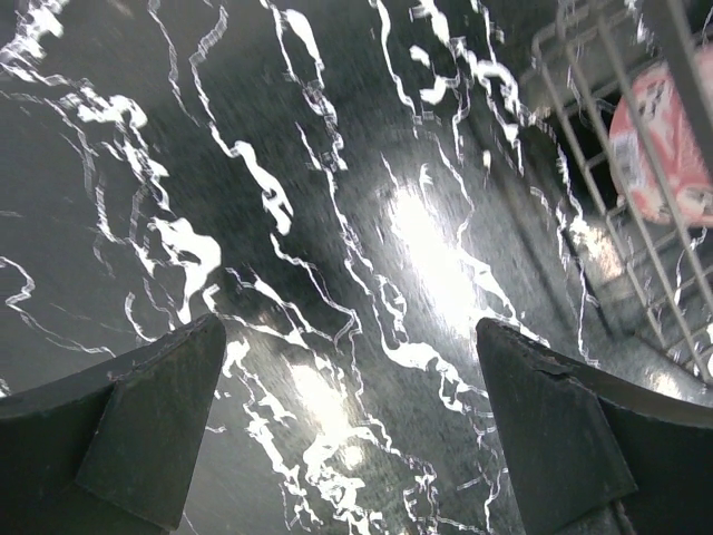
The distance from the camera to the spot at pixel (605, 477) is 3.0 inches.
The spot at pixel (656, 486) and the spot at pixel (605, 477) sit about 0.5 inches from each other.
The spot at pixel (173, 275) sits 9.3 inches from the camera.
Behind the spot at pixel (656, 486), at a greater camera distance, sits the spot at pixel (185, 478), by 2.1 inches.
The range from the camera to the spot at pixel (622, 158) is 9.2 inches.
